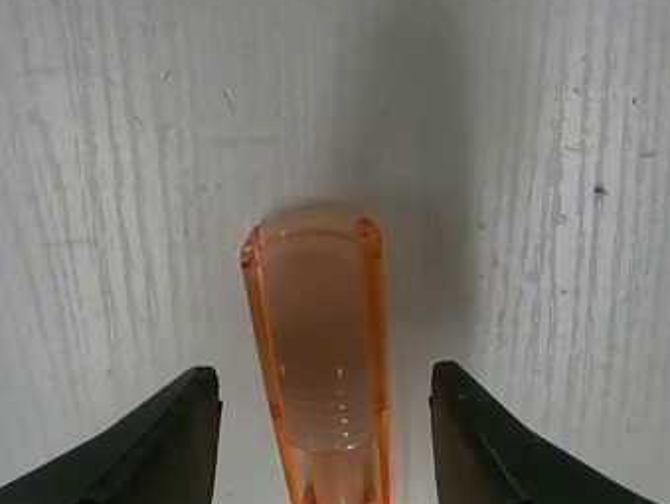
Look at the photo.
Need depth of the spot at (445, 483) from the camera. The estimated depth of the spot at (445, 483) from the camera is 128 millimetres.
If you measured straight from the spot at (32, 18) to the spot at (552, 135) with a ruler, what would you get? distance from the spot at (32, 18) to the spot at (552, 135) is roughly 99 millimetres
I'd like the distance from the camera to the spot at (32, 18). The spot at (32, 18) appears at a camera distance of 147 millimetres.
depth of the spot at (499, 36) Measured from the camera, the spot at (499, 36) is 141 millimetres away.
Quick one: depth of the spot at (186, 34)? Along the camera's viewing axis, the spot at (186, 34) is 146 millimetres out.
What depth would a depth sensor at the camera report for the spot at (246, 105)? The z-distance from the camera to the spot at (246, 105) is 150 millimetres.
